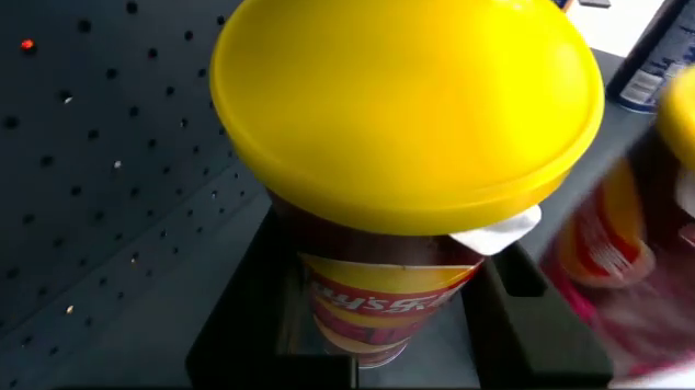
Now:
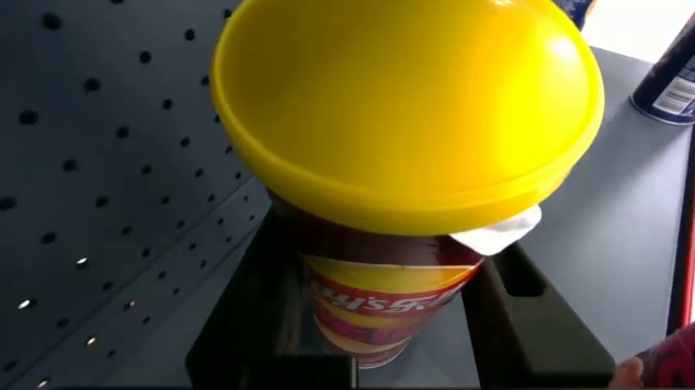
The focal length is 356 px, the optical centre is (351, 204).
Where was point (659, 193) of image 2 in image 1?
hidden
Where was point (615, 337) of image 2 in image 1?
hidden
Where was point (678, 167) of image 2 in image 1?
hidden
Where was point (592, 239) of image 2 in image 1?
[551, 204]
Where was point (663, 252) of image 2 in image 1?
hidden
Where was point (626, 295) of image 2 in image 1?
hidden
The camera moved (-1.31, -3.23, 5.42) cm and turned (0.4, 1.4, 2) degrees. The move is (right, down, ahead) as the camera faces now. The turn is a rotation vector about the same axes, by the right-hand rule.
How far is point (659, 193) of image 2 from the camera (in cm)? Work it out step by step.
Same point in image 1: hidden, so can't triangulate
Depth ~ 31.3 cm
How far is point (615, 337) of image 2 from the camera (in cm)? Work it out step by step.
Same point in image 1: hidden, so can't triangulate
Depth ~ 23.2 cm
